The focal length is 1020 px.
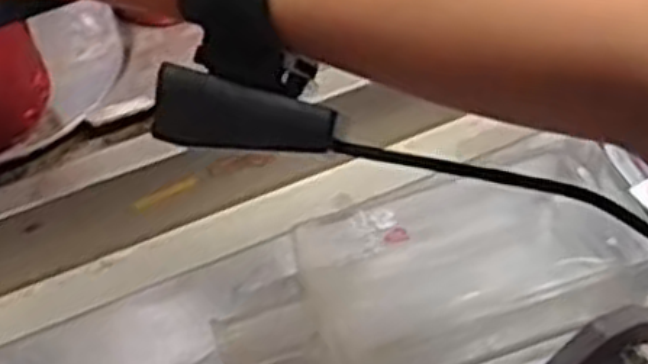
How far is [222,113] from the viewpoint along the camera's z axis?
15.07 inches

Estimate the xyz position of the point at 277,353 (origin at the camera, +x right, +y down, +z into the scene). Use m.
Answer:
(-0.023, 0.086, 0.508)

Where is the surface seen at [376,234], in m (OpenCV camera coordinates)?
(0.027, 0.027, 0.525)

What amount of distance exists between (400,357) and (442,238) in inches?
2.58

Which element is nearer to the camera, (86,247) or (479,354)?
(479,354)

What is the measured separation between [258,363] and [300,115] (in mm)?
181

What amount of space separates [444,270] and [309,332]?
0.077 m

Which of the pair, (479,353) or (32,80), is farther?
(32,80)

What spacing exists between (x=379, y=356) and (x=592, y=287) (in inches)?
4.44

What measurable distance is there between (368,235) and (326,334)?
0.056 metres

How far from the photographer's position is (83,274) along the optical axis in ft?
1.952

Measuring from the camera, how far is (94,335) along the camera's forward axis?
54.6cm

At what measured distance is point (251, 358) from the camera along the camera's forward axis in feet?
1.652

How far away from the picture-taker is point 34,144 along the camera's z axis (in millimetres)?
590

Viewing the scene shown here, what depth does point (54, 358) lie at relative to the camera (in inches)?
21.18

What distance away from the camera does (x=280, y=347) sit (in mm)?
507

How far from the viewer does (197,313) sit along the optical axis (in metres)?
0.553

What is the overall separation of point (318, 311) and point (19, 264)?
0.625 feet

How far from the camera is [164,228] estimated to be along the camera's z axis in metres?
0.609

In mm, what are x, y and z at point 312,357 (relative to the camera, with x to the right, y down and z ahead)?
(-6, 88, 509)

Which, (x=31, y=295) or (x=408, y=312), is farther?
(x=31, y=295)
